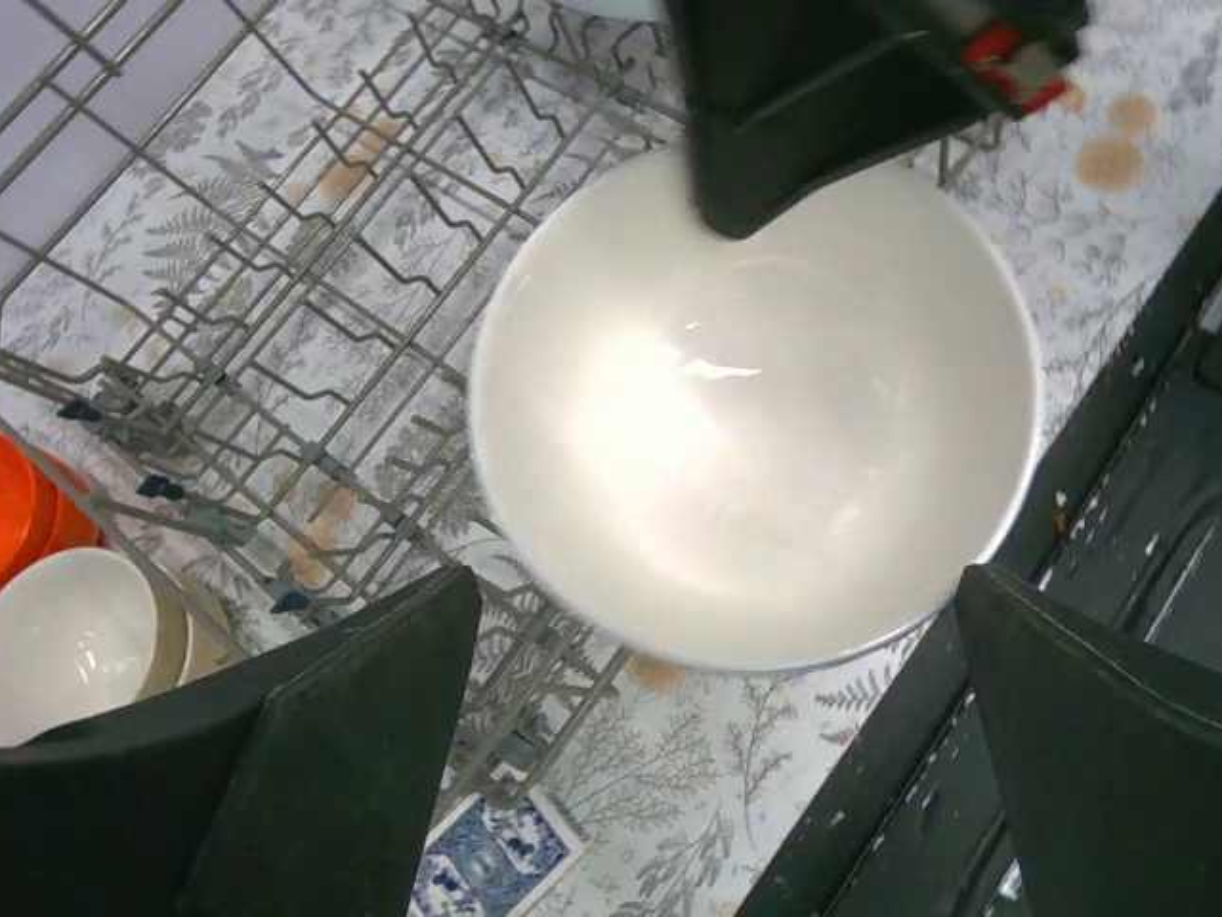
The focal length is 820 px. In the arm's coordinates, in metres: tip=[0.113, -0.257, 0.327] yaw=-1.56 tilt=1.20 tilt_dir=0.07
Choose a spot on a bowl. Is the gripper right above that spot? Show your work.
Bowl: at (757, 402)
Where the gripper would land: (746, 600)
Error right in the picture ≈ 0.001 m
Error up in the picture ≈ 0.053 m
Picture right, in the arm's axes = (cos(yaw), sin(yaw)) = (cos(-1.56), sin(-1.56)) = (0.011, -1.000)
Picture up, in the arm's axes = (-sin(yaw), cos(yaw)) = (1.000, 0.011)
Move = error right * picture right + error up * picture up = 0.001 * (0.011, -1.000) + 0.053 * (1.000, 0.011) = (0.053, 0.000) m
Goal = tip + move = (0.113, -0.257) + (0.053, 0.000) = (0.166, -0.257) m
Length of the move = sqrt(0.053^2 + 0.000^2) = 0.053 m
Lined up (within 0.02 m)? 0.053 >= 0.02, so no
